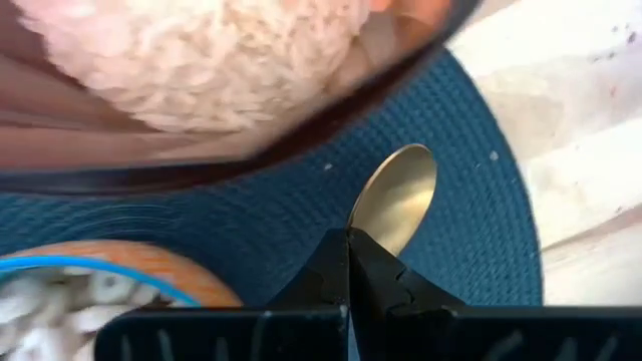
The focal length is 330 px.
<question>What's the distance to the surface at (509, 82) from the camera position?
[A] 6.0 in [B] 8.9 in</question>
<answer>[A]</answer>
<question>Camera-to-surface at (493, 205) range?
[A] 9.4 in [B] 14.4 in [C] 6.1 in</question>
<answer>[C]</answer>
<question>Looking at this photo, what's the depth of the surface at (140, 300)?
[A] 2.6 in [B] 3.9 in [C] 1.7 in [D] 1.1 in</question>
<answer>[B]</answer>
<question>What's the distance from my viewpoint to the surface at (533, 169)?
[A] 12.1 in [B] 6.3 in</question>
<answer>[B]</answer>
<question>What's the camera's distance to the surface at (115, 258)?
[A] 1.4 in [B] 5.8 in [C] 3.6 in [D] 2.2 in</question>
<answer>[C]</answer>
